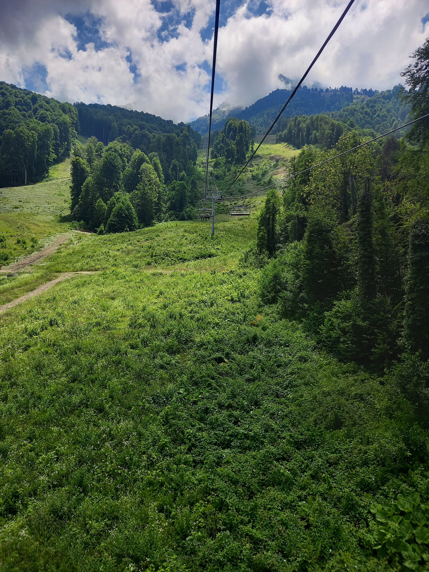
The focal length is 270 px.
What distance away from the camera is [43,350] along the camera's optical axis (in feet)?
56.4

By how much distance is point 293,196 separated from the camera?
4681 cm

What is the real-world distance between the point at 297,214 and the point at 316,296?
19.0 m

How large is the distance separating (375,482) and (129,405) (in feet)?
31.3

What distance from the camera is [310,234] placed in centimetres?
2111

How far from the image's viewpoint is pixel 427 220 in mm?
12914

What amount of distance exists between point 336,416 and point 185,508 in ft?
21.1

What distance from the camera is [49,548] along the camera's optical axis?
681 cm

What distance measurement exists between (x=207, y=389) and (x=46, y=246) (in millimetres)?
51246

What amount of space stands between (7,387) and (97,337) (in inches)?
225

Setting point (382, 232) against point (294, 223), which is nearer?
point (382, 232)

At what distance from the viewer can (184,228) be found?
6338 cm

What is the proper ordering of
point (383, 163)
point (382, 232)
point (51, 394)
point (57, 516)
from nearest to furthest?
point (57, 516), point (51, 394), point (382, 232), point (383, 163)

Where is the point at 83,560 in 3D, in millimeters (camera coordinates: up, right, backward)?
(-6622, -3162, -6566)

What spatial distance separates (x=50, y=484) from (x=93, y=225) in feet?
251

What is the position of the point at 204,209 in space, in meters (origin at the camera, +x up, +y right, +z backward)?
(12.75, -1.66, -45.56)

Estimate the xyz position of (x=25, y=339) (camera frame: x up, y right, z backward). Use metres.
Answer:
(-3.74, -13.12, -18.94)

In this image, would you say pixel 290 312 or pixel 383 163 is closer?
pixel 290 312

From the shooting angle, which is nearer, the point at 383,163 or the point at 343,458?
the point at 343,458

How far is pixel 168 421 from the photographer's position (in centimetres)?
1129

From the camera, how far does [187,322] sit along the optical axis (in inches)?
802

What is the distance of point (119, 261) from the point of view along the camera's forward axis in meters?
41.5

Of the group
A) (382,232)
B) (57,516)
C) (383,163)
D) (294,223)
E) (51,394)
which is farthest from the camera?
(383,163)
